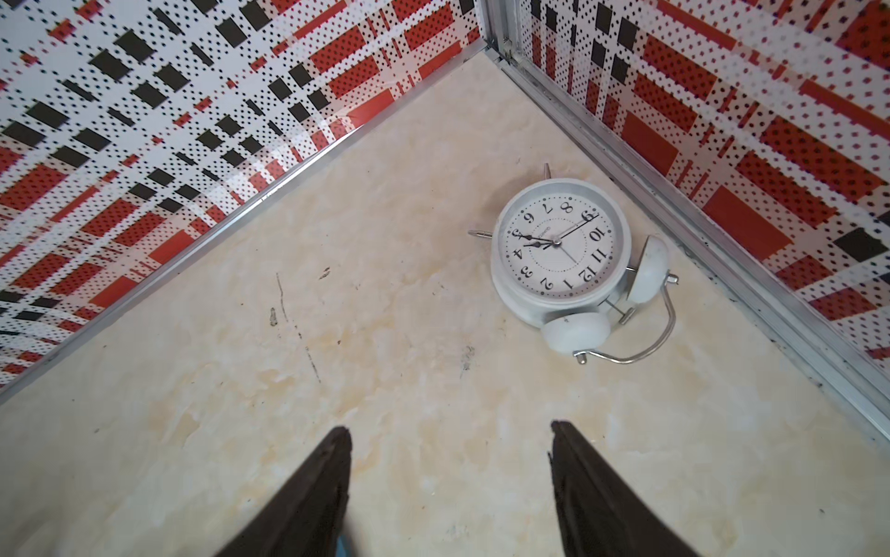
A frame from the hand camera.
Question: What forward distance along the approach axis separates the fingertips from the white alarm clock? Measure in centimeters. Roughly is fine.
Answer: approximately 16 centimetres

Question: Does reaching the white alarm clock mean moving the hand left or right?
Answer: right

